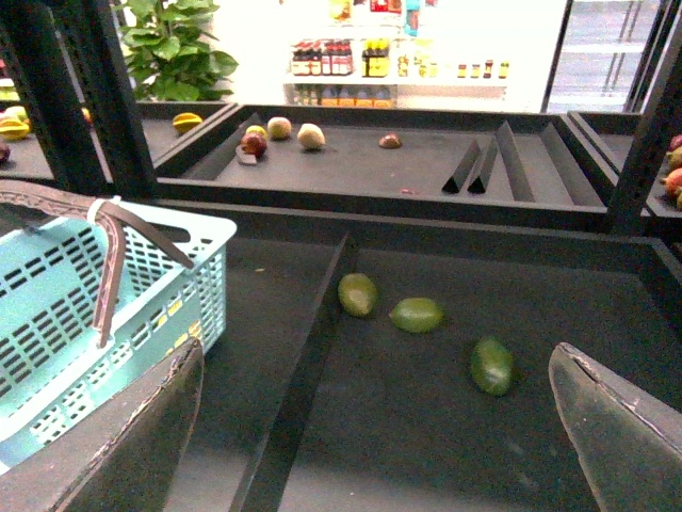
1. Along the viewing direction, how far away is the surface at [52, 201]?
0.429 meters.
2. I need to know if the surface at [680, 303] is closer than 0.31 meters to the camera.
No.
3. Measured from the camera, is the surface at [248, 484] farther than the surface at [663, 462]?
Yes.
